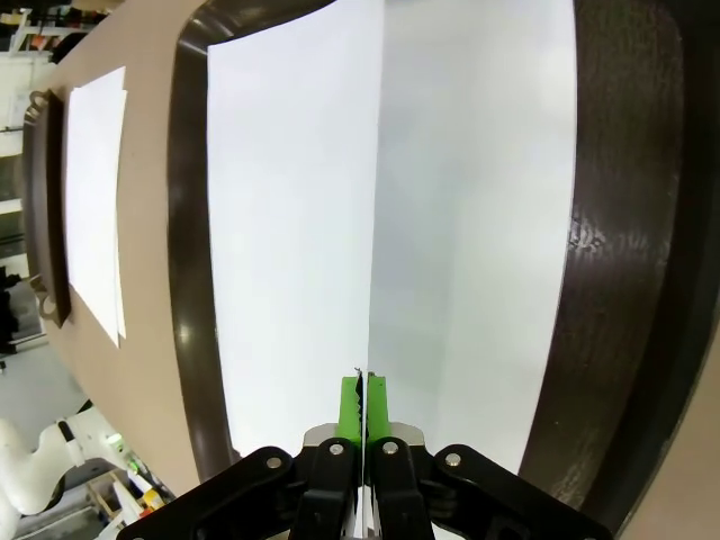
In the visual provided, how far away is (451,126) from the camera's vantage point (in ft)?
0.50

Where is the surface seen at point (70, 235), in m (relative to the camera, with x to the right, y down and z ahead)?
(-0.431, -0.069, 0.487)

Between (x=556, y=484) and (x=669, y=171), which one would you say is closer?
(x=669, y=171)

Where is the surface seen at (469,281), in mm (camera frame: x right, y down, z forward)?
(44, 0, 163)

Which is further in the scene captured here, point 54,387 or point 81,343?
point 54,387

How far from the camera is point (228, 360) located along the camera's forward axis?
274mm

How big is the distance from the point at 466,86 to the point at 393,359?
12.8cm

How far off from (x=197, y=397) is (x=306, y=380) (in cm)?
11.1

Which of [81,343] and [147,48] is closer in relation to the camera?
[147,48]

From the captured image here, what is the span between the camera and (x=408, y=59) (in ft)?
0.51

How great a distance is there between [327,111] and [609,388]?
176 mm

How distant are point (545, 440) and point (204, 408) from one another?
0.24 metres

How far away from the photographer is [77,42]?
6.421 ft

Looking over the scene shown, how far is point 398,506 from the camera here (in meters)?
0.08

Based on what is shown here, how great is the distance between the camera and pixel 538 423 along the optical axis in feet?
0.51

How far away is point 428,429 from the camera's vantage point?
19.0cm

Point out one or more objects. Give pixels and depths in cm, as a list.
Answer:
- pinched sheet (368, 282): 19.2 cm

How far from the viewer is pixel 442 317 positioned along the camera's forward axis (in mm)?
173
